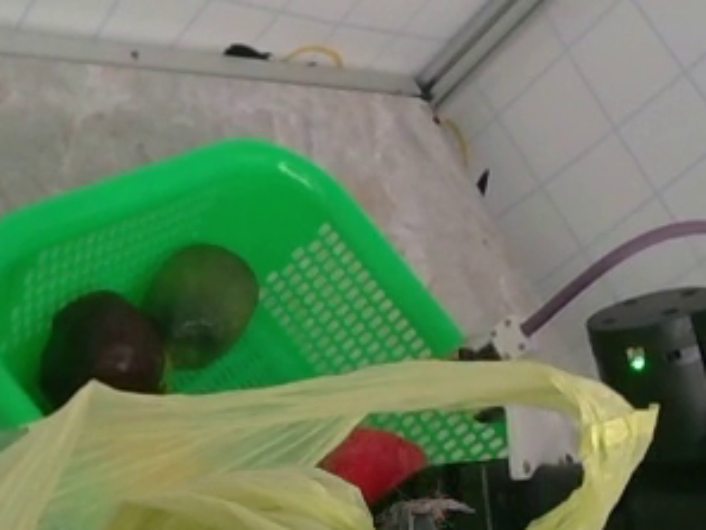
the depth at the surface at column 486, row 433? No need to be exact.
about 53 cm
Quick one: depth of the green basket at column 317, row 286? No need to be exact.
about 56 cm
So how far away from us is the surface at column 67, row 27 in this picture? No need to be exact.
about 66 cm
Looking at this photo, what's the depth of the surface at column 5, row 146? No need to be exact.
about 55 cm
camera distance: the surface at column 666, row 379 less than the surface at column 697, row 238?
yes
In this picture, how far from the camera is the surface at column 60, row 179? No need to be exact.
about 56 cm
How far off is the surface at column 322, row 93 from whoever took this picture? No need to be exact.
about 79 cm
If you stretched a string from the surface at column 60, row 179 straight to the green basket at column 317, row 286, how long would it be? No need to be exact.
about 17 cm
